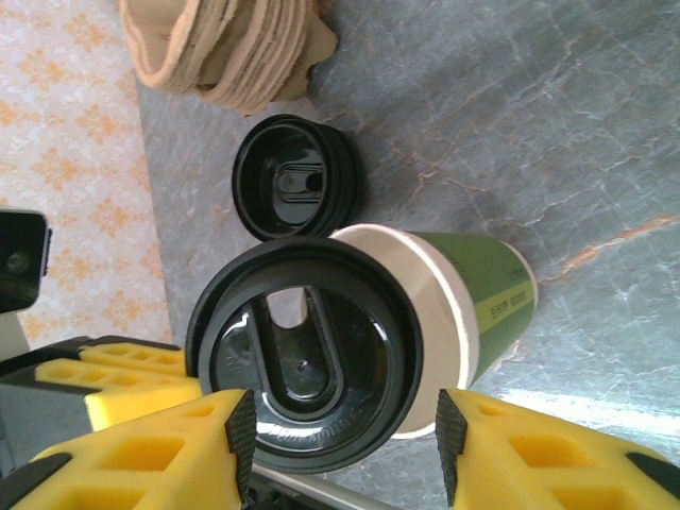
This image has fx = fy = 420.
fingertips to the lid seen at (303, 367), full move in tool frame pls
0.6 in left / 1.1 in down / 1.8 in forward
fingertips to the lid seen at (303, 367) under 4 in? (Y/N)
Y
